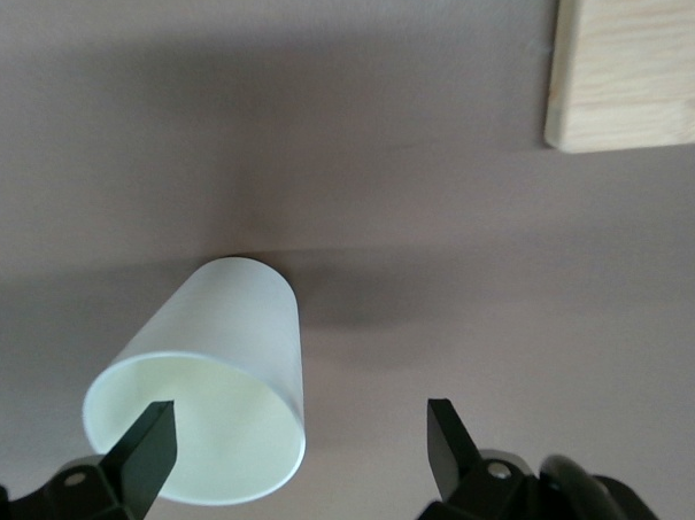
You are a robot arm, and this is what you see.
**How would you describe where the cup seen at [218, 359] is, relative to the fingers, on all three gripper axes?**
left: 24 millimeters, up: 28 millimeters and back: 24 millimeters

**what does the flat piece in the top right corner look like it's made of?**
light-coloured wood

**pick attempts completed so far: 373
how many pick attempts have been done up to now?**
373 pick attempts have been completed so far.

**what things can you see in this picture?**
there's a white cup-like cylinder, a pale wooden piece in the corner, and two black gripper fingers.

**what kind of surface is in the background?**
it's a plain, smooth greyish surface with soft shadows on it.

